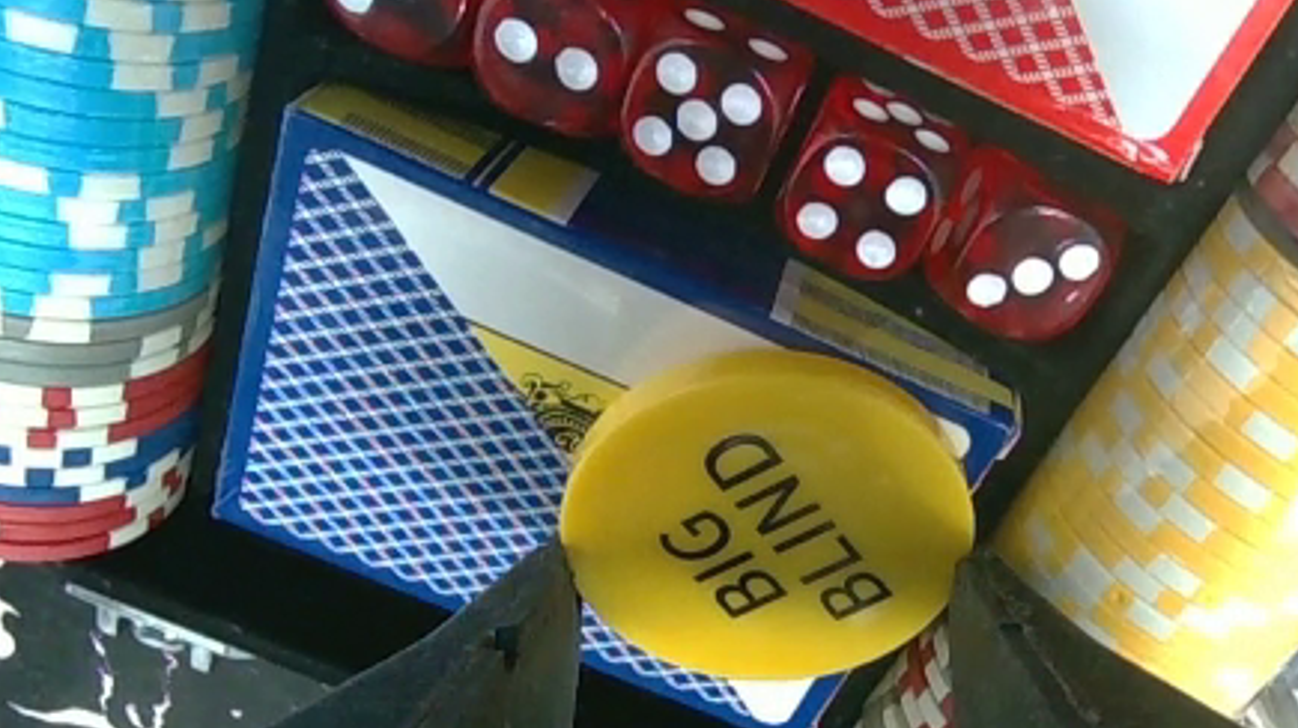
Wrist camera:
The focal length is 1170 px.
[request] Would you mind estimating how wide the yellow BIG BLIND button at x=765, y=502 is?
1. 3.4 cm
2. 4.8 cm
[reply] 2
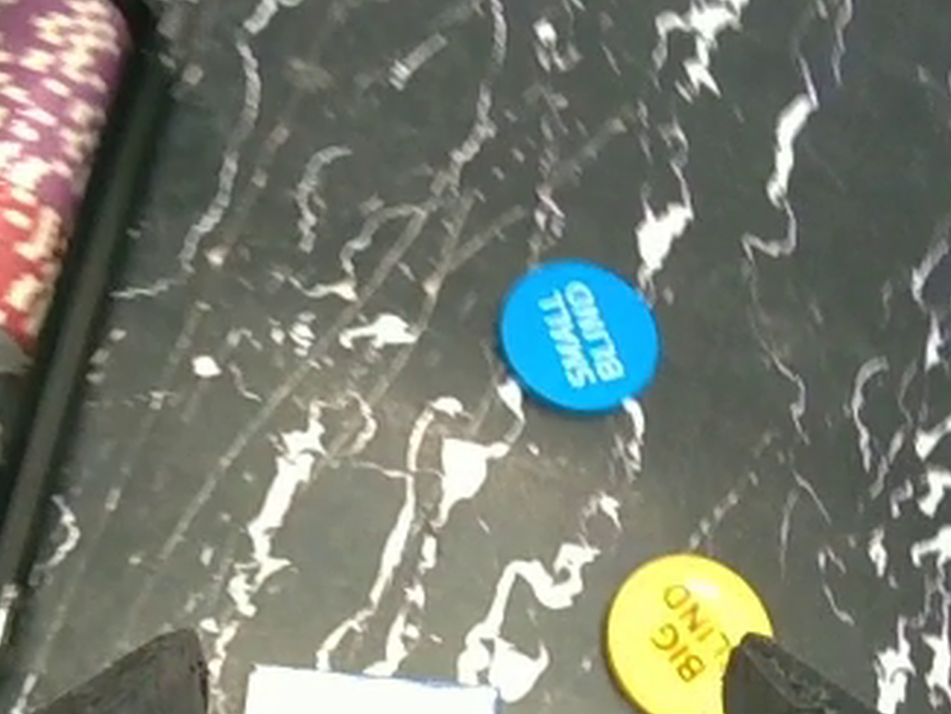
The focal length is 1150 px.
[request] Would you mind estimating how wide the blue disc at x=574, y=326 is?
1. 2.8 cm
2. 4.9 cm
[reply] 2
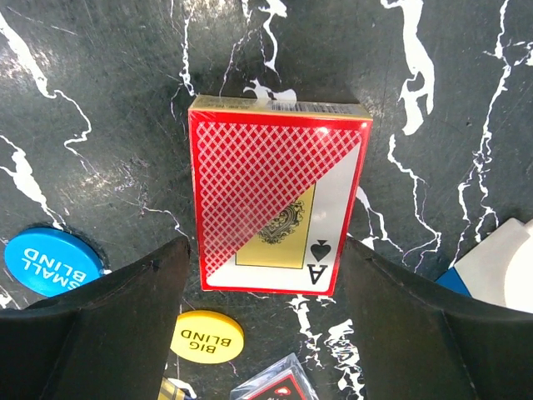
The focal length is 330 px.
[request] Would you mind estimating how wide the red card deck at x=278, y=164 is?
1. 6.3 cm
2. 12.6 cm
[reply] 1
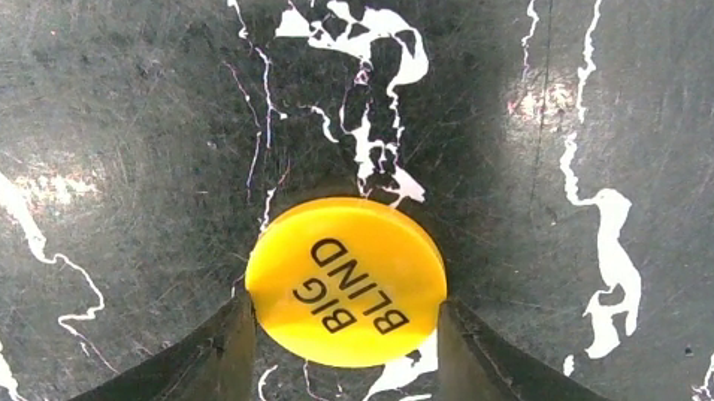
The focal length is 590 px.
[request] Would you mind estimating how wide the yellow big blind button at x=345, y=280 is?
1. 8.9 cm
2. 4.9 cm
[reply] 2
